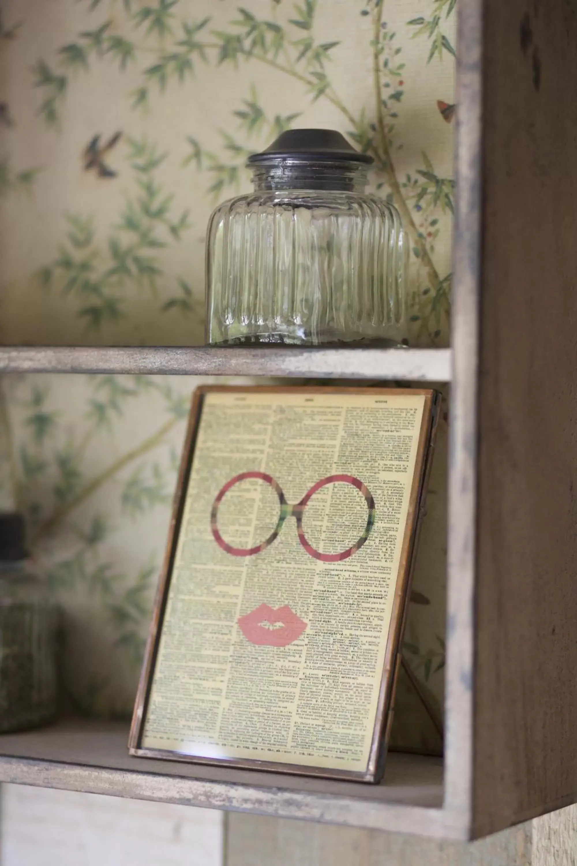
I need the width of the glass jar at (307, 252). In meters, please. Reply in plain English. 0.15 m or so.
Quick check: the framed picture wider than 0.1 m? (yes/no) Yes.
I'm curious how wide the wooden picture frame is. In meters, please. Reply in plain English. roughly 0.18 m
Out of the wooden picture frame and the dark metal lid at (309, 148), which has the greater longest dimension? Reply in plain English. The wooden picture frame, in real size.
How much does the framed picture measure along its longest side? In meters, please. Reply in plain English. 0.29 m end to end.
